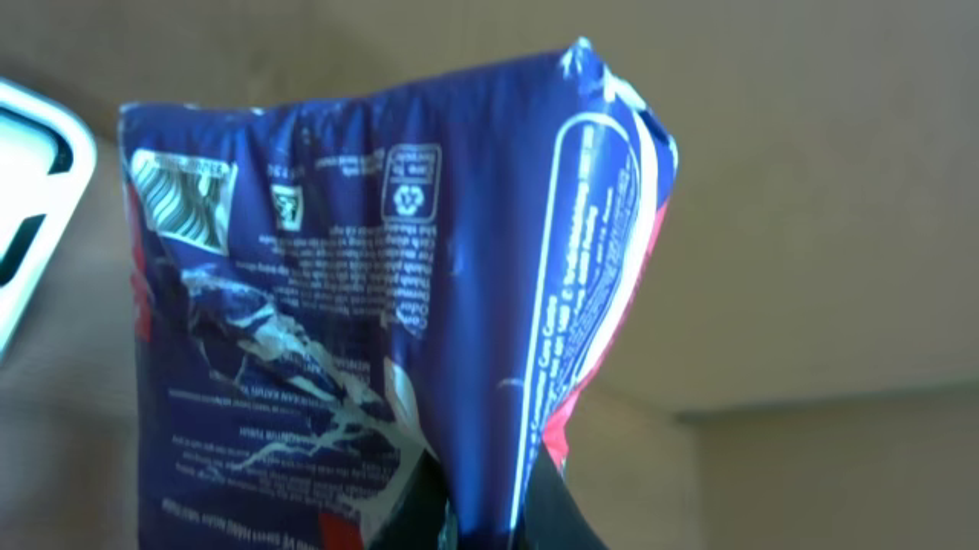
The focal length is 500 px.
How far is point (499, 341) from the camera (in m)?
0.074
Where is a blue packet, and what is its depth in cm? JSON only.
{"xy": [395, 237], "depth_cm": 8.1}
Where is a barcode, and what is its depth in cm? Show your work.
Pixel: (181, 184)
Edge pixels: (174, 237), (185, 155)
Span in pixels = √((185 - 174)² + (237 - 155)²) = 83 px
Actual span ≈ 1.7 cm
Distance from the camera = focal length × actual span / span in pixels = 500 × 1.7 / 83 = 10.2 cm
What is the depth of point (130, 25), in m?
0.251
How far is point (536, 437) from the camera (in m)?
0.073
